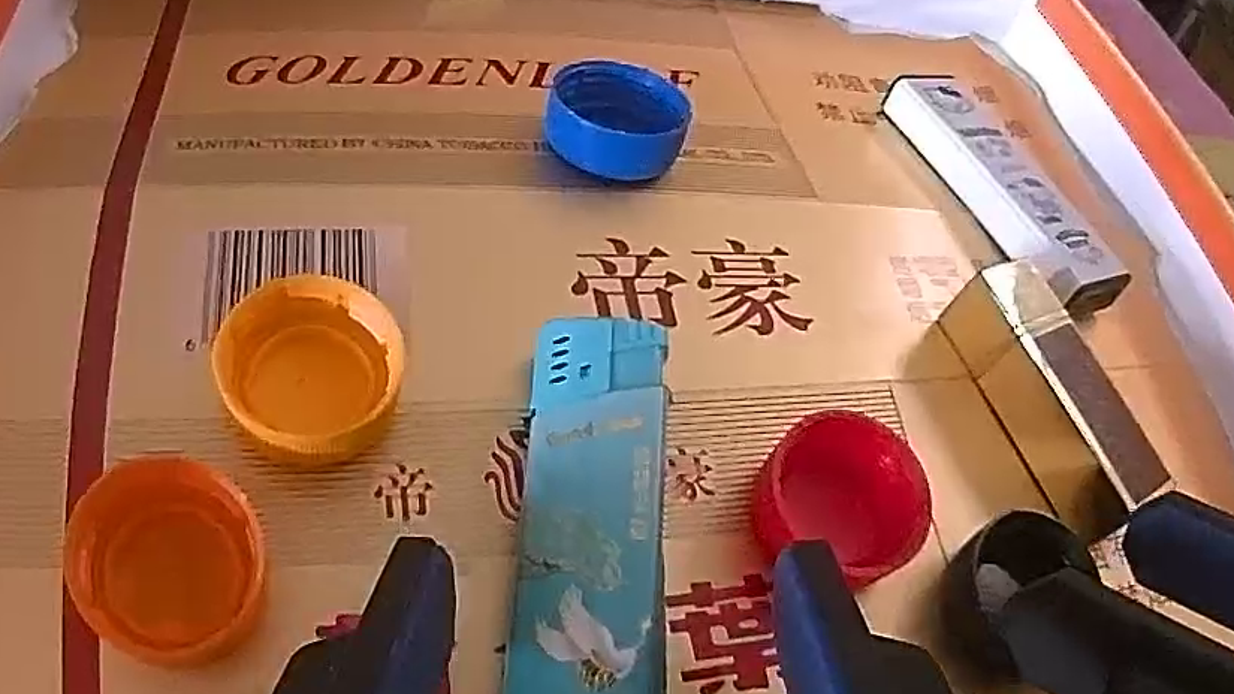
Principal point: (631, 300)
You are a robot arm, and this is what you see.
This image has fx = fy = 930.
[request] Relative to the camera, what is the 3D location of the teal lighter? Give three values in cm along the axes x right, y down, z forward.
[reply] (-0.5, 3.6, 13.0)
